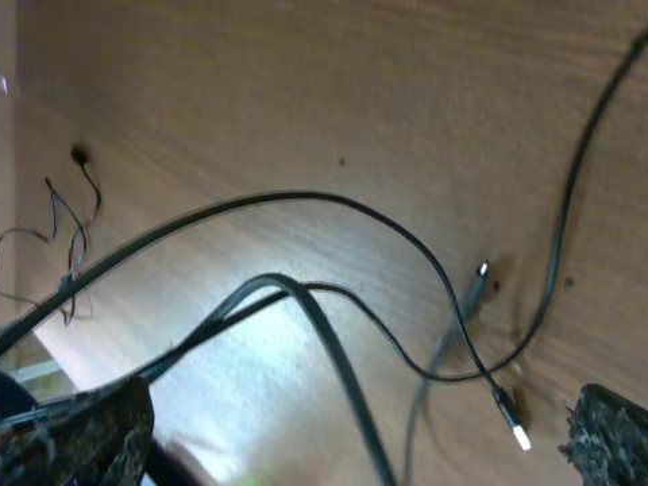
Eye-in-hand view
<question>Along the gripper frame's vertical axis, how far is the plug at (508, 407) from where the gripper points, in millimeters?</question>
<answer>Down 121 millimeters</answer>
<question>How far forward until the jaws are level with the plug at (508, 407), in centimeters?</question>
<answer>About 12.0 centimeters</answer>
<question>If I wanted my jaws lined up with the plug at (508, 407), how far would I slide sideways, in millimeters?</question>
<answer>Right 81 millimeters</answer>
